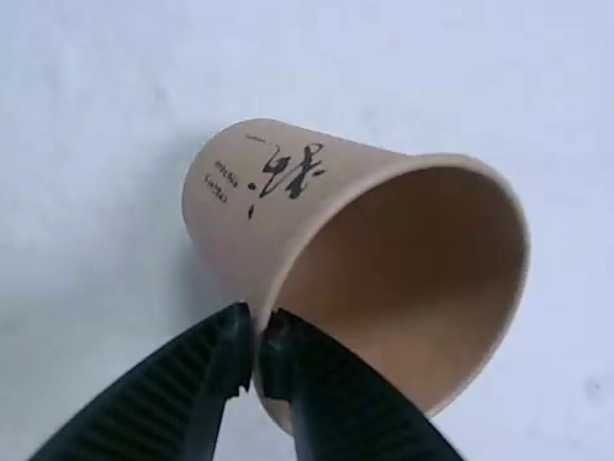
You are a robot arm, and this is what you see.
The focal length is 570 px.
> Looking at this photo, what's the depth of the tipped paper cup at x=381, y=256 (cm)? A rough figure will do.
19
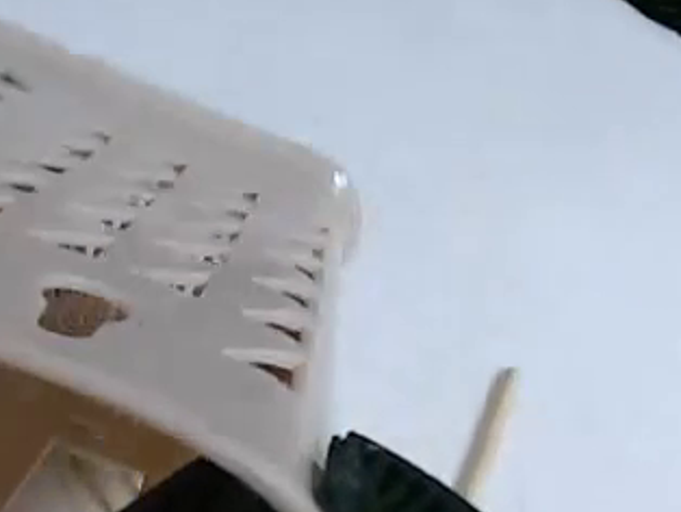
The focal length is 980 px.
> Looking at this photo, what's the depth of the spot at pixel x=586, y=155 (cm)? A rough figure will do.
37
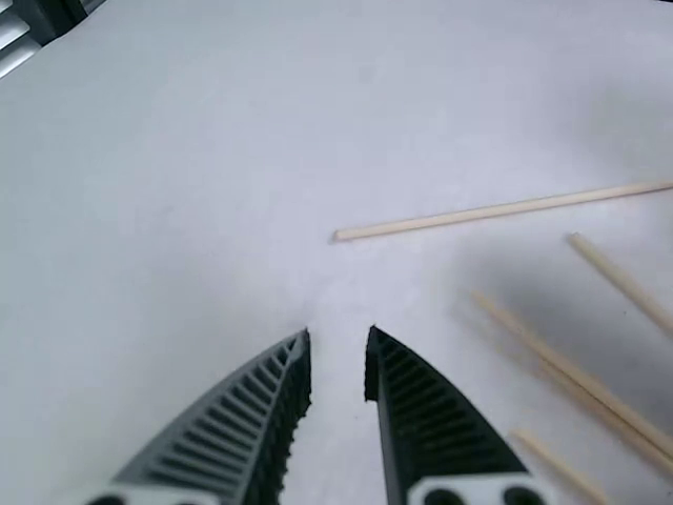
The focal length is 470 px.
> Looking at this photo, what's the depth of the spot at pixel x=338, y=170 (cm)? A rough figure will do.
29
